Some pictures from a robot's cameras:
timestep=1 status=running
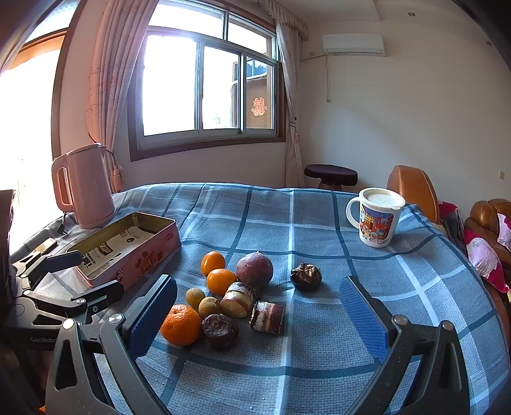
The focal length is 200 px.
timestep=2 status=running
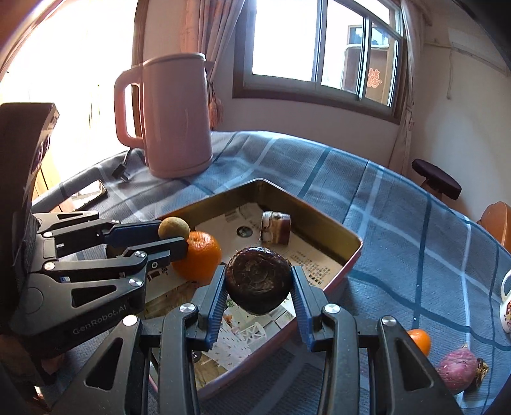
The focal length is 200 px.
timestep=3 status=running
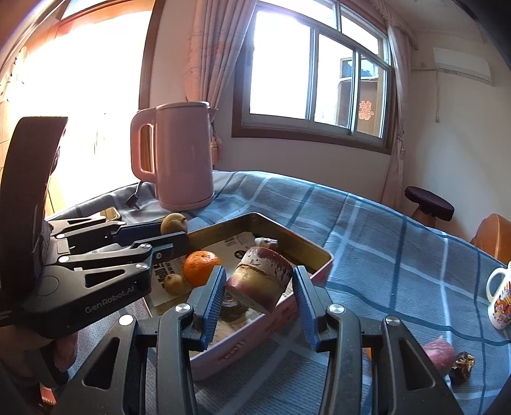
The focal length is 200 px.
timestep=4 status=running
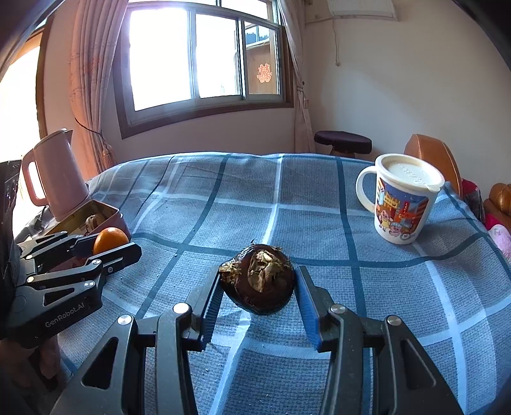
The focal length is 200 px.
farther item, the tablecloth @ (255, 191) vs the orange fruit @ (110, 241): The tablecloth
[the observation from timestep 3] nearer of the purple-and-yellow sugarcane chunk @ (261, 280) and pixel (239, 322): The purple-and-yellow sugarcane chunk @ (261, 280)
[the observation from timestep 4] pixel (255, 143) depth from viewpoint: 5.9 ft
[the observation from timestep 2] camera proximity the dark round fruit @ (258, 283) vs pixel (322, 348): Pixel (322, 348)
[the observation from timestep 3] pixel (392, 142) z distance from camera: 5.7 ft
